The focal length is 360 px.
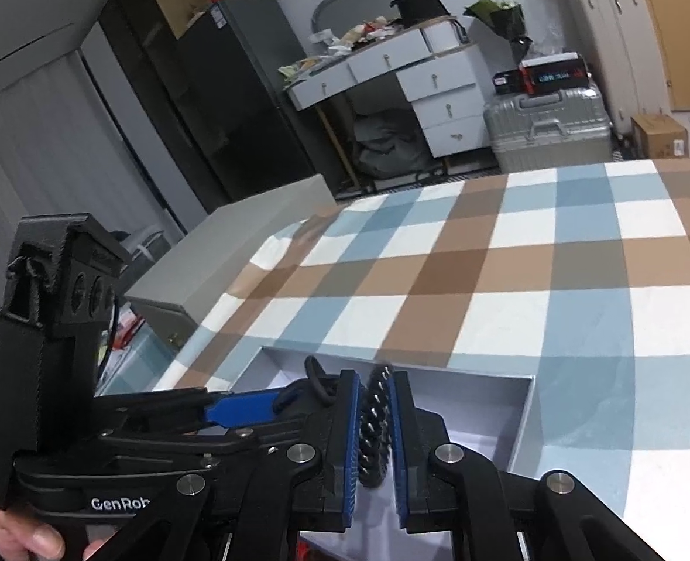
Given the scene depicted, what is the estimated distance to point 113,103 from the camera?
7.945 ft

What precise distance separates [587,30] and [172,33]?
234.7 centimetres

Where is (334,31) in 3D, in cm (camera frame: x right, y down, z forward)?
(-9.1, -143.8, 173.5)

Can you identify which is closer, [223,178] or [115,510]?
[115,510]

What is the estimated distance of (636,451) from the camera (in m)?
0.122

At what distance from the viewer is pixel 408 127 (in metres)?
1.799

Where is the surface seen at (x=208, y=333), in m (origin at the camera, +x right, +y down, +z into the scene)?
(-0.182, 0.069, 0.453)

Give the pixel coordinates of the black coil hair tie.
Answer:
(377, 429)

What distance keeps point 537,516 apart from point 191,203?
3.208m

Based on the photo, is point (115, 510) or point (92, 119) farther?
point (92, 119)

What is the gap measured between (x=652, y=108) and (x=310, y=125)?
5.744 ft

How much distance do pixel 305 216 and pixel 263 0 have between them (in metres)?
1.968

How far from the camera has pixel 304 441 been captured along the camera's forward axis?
0.279ft

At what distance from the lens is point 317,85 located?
1.644 metres

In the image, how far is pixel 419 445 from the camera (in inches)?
3.14

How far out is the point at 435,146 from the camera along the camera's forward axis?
160.9 centimetres

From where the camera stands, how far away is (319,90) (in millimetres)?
1661

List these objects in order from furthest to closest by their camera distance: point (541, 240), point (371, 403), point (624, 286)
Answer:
point (541, 240) → point (624, 286) → point (371, 403)
